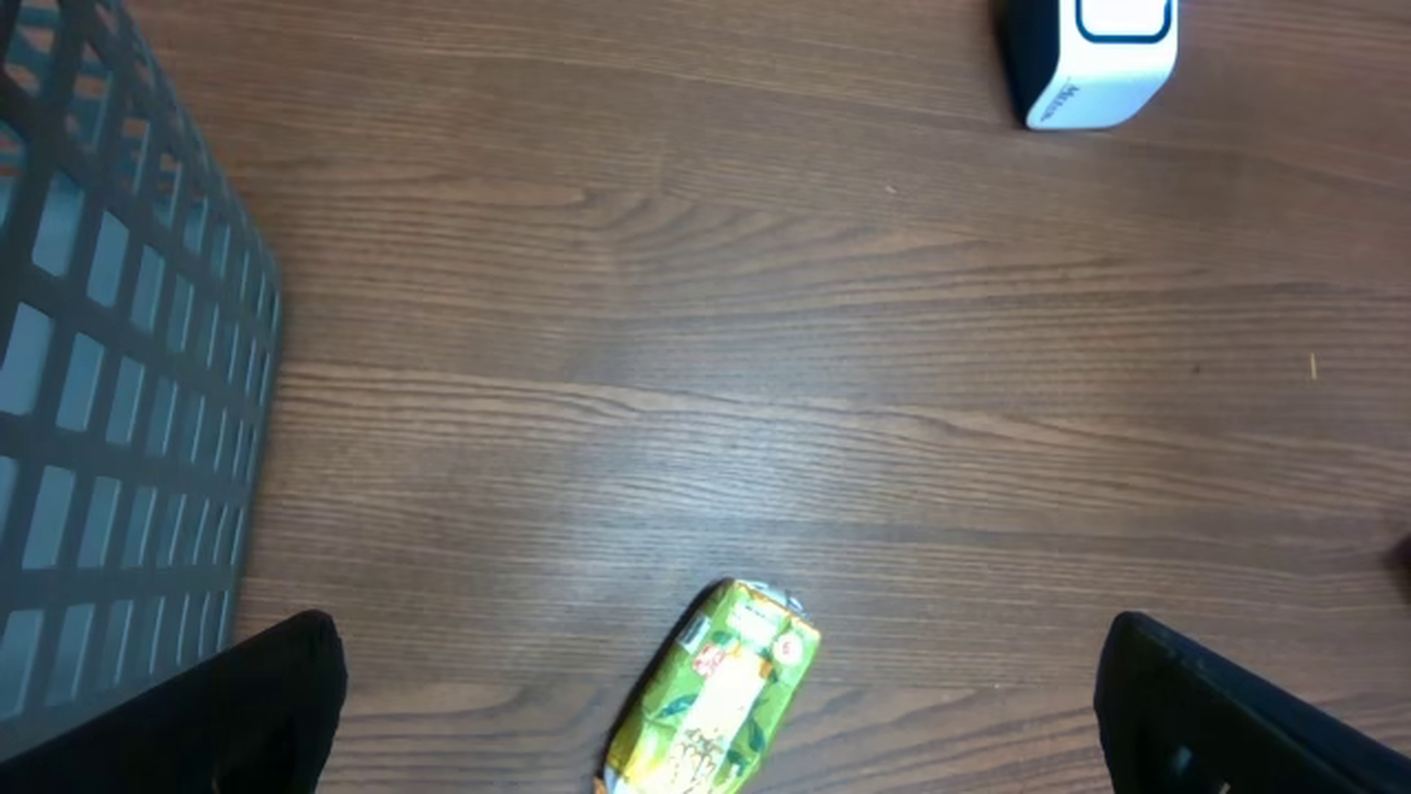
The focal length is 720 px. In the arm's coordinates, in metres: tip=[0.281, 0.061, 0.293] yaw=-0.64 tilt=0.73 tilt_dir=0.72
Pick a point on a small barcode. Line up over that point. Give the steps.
Small barcode: at (693, 636)
Spot straight below the gripper: (600, 599)
Offset right in the picture ≈ 0.045 m
Offset up in the picture ≈ -0.017 m
Picture right, in the arm's axes = (cos(yaw), sin(yaw)) = (cos(-0.64), sin(-0.64)) = (0.802, -0.597)
Picture up, in the arm's axes = (-sin(yaw), cos(yaw)) = (0.597, 0.802)
Move = offset right × picture right + offset up × picture up = 0.045 × (0.802, -0.597) + (-0.017) × (0.597, 0.802) = (0.026, -0.040) m
Goal = tip + move = (0.281, 0.061) + (0.026, -0.040) = (0.307, 0.021) m
Distance to move = √(0.026² + (-0.040)²) = 0.048 m
Lined up to begin with (within 0.02 m)? 0.048 ≥ 0.02, so no
